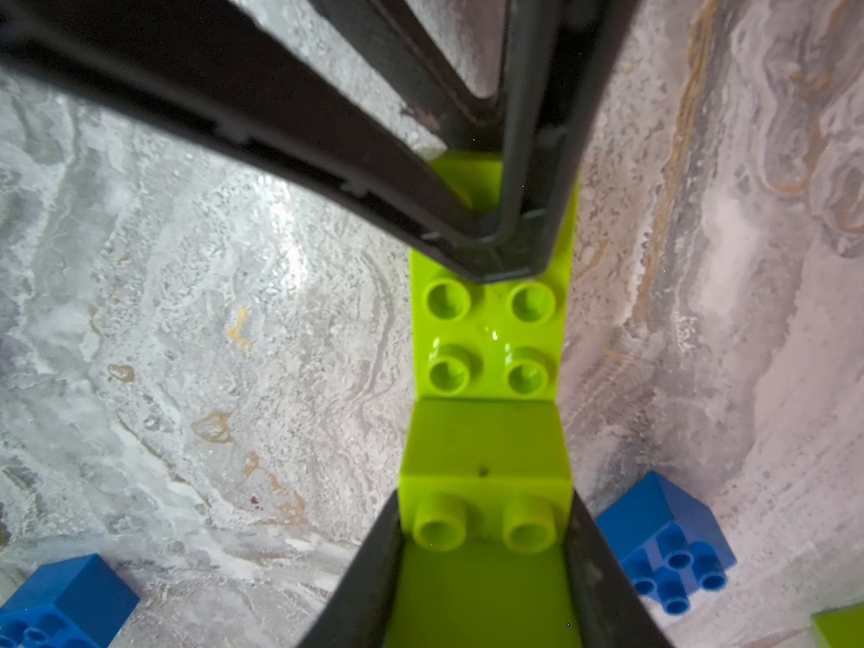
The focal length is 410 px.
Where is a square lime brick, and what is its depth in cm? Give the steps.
Pixel: (486, 478)
Opposite edges: (400, 474), (571, 479)
Size in pixels = √((571 - 400)² + (479 - 474)²) = 171 px
Physical size ≈ 3.2 cm
Distance = focal length × physical size / size in pixels = 410 × 3.2 / 171 = 7.7 cm
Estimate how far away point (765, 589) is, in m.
0.17
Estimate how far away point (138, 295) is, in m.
0.13
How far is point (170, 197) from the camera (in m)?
0.12
